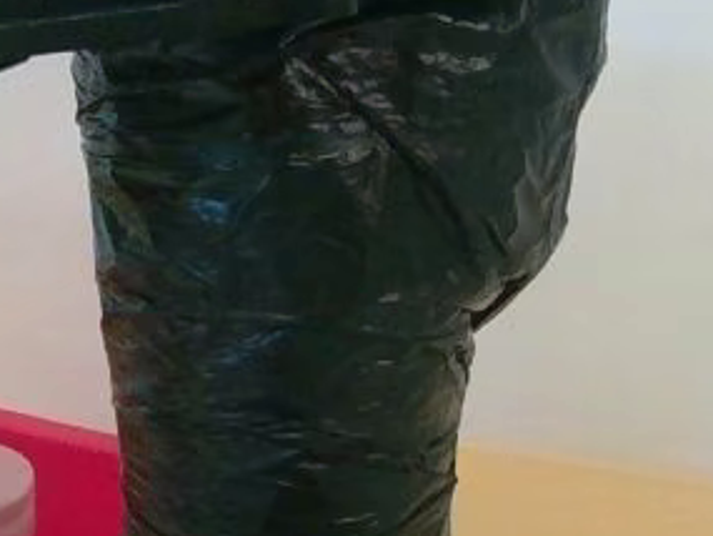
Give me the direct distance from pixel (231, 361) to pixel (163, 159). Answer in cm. About 2.3 centimetres.
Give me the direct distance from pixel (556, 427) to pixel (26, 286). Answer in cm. About 25.2 centimetres.
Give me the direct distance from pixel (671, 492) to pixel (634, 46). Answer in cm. About 17.6 centimetres.
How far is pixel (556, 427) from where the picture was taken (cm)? That's 44.1 centimetres.
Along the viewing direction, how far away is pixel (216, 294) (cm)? Somewhere near 10.5 centimetres.
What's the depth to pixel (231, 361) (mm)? I'd estimate 107 millimetres.
